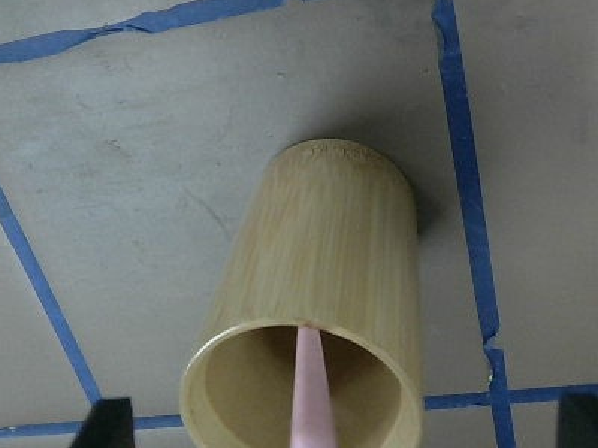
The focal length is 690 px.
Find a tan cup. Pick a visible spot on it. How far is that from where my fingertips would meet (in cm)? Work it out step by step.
Where the fingertips would meet: pixel (342, 416), depth ≈ 16.0 cm
Tan cup: pixel (325, 247), depth ≈ 24.1 cm
Forward = object depth − fingertip depth = 24.1 − 16.0 = 8.1 cm
Right of the fingertips ≈ -0.1 cm
Down from the fingertips ≈ -2.8 cm
Distance = √(forward² + right² + down²) = √(8.1² + (-0.1)² + (-2.8)²) = 8.6 cm
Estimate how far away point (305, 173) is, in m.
0.293
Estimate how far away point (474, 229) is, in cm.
33.1
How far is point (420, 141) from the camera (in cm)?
31.4
